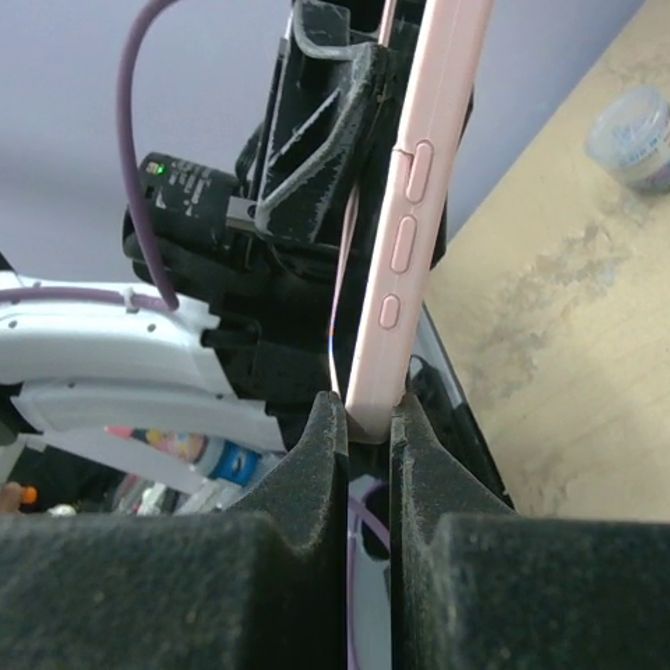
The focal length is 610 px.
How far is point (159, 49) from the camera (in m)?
0.55
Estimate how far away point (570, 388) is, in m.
0.42
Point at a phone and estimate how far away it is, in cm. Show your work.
Position in the image: (390, 335)
Endpoints: (382, 211), (439, 224)
Size in pixels = sqrt((439 - 382)**2 + (224 - 211)**2) = 58 px
Real size ~ 1.1 cm
Depth = focal length * real size / size in pixels = 610 * 1.1 / 58 = 11.6 cm
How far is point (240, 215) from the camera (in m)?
0.22
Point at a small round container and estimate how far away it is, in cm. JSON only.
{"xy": [639, 143], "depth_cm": 39.8}
